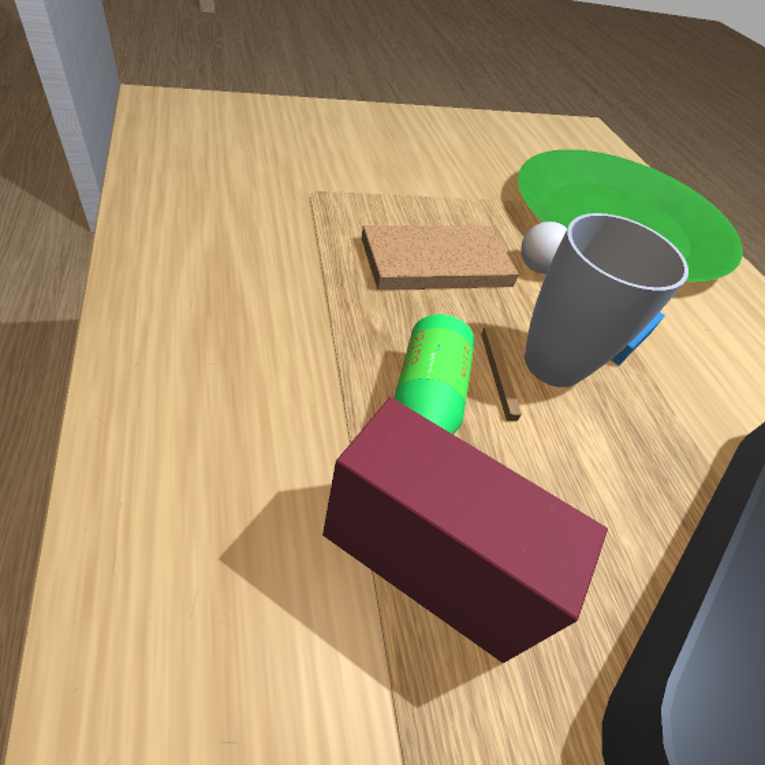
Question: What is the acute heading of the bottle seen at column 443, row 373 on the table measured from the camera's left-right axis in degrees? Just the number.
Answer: 77

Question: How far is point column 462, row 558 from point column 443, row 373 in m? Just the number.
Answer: 0.134

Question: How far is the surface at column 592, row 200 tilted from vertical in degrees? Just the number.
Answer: 90

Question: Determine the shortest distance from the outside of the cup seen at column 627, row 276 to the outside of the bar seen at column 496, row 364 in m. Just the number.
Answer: 0.020

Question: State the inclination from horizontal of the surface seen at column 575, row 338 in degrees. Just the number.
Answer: 83

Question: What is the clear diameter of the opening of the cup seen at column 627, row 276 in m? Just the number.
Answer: 0.075

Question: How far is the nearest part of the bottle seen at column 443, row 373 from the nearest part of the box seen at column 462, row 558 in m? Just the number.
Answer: 0.014

